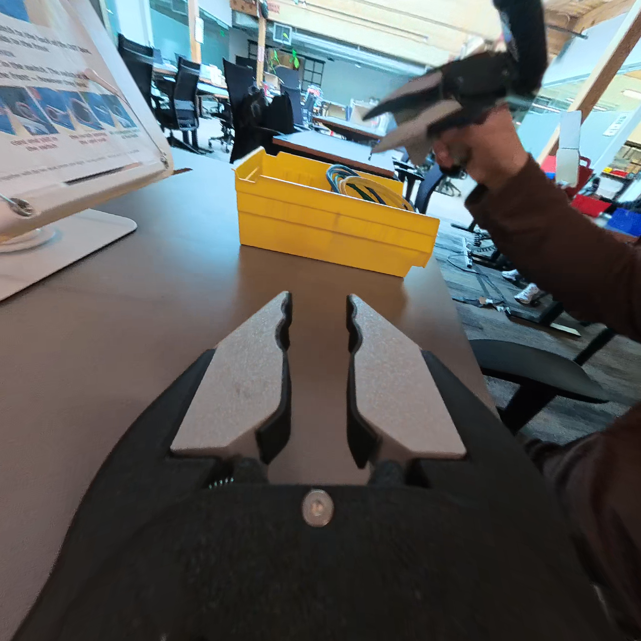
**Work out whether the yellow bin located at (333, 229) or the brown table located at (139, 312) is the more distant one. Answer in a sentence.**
Between the brown table located at (139, 312) and the yellow bin located at (333, 229), the one that lies farther from the camera is the yellow bin.

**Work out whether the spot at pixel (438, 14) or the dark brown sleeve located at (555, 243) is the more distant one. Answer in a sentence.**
Between the dark brown sleeve located at (555, 243) and the spot at pixel (438, 14), the one that lies farther from the camera is the spot at pixel (438, 14).

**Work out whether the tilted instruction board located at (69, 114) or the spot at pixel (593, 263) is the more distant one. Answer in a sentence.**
Between the spot at pixel (593, 263) and the tilted instruction board located at (69, 114), the one that lies farther from the camera is the spot at pixel (593, 263).

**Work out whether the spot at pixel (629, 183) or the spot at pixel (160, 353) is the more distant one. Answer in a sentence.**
Between the spot at pixel (160, 353) and the spot at pixel (629, 183), the one that lies farther from the camera is the spot at pixel (629, 183).

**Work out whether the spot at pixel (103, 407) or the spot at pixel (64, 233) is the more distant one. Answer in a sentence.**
Between the spot at pixel (64, 233) and the spot at pixel (103, 407), the one that lies farther from the camera is the spot at pixel (64, 233).

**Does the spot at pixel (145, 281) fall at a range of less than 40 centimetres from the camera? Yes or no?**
yes

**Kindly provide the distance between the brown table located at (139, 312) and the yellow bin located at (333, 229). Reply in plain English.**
Straight-line distance, the brown table located at (139, 312) to the yellow bin located at (333, 229): 25.7 centimetres.

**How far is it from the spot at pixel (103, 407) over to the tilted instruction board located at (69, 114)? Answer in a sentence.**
The straight-line distance between the spot at pixel (103, 407) and the tilted instruction board located at (69, 114) is 26.1 centimetres.

